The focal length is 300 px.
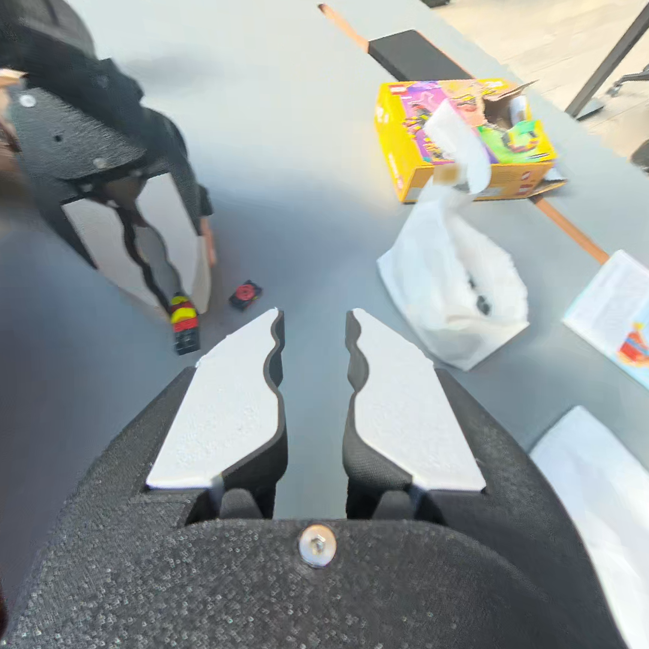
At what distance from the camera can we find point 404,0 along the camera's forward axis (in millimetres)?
540

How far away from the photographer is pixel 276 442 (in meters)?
0.069

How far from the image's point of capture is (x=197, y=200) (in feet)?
0.653

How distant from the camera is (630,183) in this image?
39.8 centimetres

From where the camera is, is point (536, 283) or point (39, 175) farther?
point (536, 283)

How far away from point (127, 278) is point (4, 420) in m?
0.154

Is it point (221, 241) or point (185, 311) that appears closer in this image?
point (185, 311)

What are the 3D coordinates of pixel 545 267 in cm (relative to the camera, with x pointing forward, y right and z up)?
(32.8, 23.2, 6.0)

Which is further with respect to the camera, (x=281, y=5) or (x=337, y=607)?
(x=281, y=5)

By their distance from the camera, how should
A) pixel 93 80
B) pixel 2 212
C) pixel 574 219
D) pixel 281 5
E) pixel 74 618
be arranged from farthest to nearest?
1. pixel 281 5
2. pixel 574 219
3. pixel 2 212
4. pixel 93 80
5. pixel 74 618

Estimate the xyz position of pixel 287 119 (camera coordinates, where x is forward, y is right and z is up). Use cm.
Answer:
(38.9, -4.7, 25.7)

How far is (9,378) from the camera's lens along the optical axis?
0.232m

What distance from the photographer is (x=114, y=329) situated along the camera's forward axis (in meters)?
0.256

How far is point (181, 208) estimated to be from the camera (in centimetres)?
19.6

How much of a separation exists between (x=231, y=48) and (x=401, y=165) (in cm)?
32.5

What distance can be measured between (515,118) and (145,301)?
0.476m

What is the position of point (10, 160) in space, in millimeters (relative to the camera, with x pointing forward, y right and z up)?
(255, -267, 139)

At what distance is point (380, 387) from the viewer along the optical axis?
8.6 cm

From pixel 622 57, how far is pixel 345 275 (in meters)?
2.036

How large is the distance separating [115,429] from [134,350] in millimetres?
64

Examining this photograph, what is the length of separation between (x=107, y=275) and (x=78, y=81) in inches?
4.14

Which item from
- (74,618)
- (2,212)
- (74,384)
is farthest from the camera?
(2,212)

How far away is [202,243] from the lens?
206 mm
